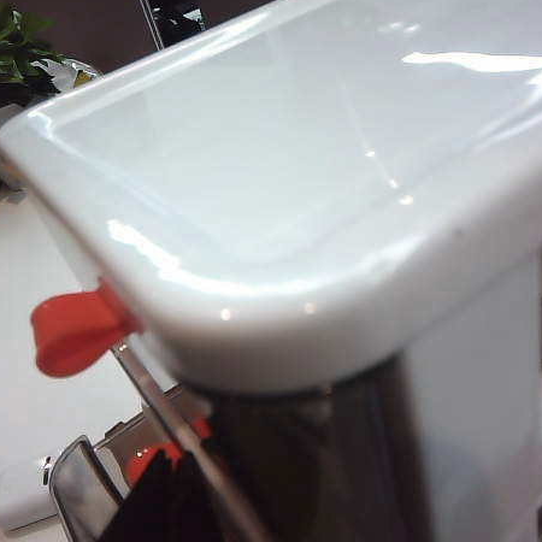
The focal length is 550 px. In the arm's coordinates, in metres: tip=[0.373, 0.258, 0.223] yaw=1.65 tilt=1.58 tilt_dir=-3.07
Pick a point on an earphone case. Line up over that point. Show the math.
Earphone case: pixel (18, 493)
Going straight down, the gripper lands: below the image
Offset right in the image ≈ -0.173 m
Offset up in the image ≈ 0.155 m
Image right, in the arm's axes = (cos(yaw), sin(yaw)) = (cos(1.65), sin(1.65)) = (-0.079, 0.997)
Image up, in the arm's axes = (-sin(yaw), cos(yaw)) = (-0.997, -0.079)
Move = offset right · image right + offset up · image up = -0.173 · (-0.079, 0.997) + 0.155 · (-0.997, -0.079) = (-0.141, -0.185) m
New position = tip + move = (0.373, 0.258) + (-0.141, -0.185) = (0.232, 0.073) m
Length of the move = √((-0.141)² + (-0.185)²) = 0.233 m
Lined up already (within 0.02 m)? 0.233 ≥ 0.02, so no
